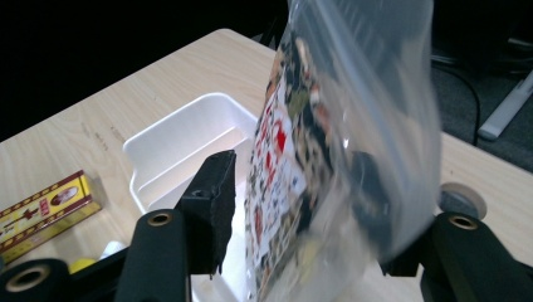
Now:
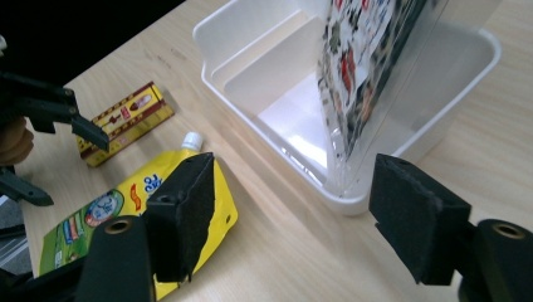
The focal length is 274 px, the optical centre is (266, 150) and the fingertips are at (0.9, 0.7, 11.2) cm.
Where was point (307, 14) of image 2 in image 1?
[241, 132]
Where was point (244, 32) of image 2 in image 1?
[180, 142]
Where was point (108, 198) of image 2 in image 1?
out of view
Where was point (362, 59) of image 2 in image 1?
[266, 233]
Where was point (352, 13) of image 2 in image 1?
[262, 181]
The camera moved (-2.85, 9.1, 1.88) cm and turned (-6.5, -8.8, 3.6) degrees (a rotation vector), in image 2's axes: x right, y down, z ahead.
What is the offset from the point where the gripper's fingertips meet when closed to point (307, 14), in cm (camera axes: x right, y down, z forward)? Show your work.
Match in image 1: (241, 132)
Lens distortion: small
Without the rotation = (241, 132) rotated by (6.5, 8.8, -3.6) degrees = (281, 101)
Disparity in y = 101 − 14 = 87 px
Pixels from centre = 101 − 150 = -49 px
Depth = (focal length × move down − pixels from centre × move ahead) / disparity = (274 × 9.1 − (-49) × 1.88) / 87 = (2493.4 − (-92.12)) / 87 = 2585.52 / 87 = 29.7 cm
Right of the camera ≈ 4.5 cm
Down from the camera ≈ -14.9 cm
Offset = (right, down, depth) − fingertips = (4.5, -14.9, 29.7) − (0.9, 0.7, 11.2) = (3.6, -15.6, 18.5) cm
Would the fingertips close on that exact spot? no
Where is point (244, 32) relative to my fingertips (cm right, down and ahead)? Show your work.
Match in image 1: (180, 142)
Lens distortion: small
Without the rotation = (180, 142) rotated by (6.5, 8.8, -3.6) degrees = (223, 115)
Disparity in y = 115 − 32 = 83 px
Pixels from centre = 115 − 150 = -35 px
Depth = (focal length × move down − pixels from centre × move ahead) / disparity = (274 × 9.1 − (-35) × 1.88) / 83 = (2493.4 − (-65.8)) / 83 = 2559.2 / 83 = 30.8 cm
Right of the camera = (x − centre x) × depth / focal length = (244 − 266) × 30.8 / 274 = -2.5 cm
Down from the camera = (y − centre y) × depth / focal length = (32 − 150) × 30.8 / 274 = -13.3 cm
Offset = (right, down, depth) − fingertips = (-2.5, -13.3, 30.8) − (0.9, 0.7, 11.2) = (-3.4, -14.0, 19.6) cm
Would the fingertips close on that exact spot? no
